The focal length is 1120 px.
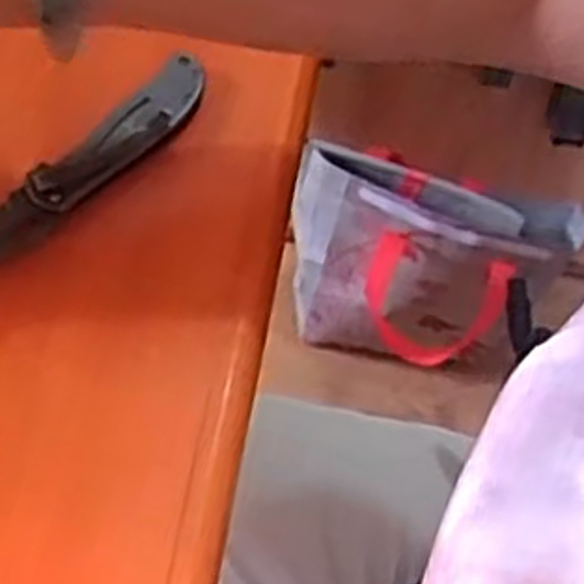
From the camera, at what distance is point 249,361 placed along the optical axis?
0.409 meters

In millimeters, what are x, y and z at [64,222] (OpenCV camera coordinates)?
(-86, -26, 421)

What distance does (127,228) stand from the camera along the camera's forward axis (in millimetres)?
429

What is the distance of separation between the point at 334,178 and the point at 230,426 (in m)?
0.661

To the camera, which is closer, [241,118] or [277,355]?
[241,118]

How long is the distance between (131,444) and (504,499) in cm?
13.8

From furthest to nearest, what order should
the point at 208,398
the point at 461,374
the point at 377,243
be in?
the point at 461,374 > the point at 377,243 > the point at 208,398

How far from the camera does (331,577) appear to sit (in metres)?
0.571

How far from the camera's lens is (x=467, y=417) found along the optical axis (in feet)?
3.829

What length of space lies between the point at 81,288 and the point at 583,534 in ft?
0.676

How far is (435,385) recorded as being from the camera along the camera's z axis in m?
1.172

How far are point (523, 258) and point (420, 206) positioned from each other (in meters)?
0.105

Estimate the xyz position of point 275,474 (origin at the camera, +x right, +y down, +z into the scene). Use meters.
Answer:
(-0.009, 0.093, 0.571)

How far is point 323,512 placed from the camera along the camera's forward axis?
1.850 ft

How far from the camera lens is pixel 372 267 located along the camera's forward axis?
1078mm

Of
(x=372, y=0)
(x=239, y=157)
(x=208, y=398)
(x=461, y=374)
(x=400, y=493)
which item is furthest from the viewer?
(x=461, y=374)

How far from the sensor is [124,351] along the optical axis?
0.401 m

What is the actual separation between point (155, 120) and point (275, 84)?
5.2 centimetres

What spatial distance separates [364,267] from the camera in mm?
1085

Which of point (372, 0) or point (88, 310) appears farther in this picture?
point (88, 310)

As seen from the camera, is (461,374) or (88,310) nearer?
(88,310)

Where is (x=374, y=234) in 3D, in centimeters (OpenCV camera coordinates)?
(7.7, -5.4, 105.2)

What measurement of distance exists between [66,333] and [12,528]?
0.074 meters
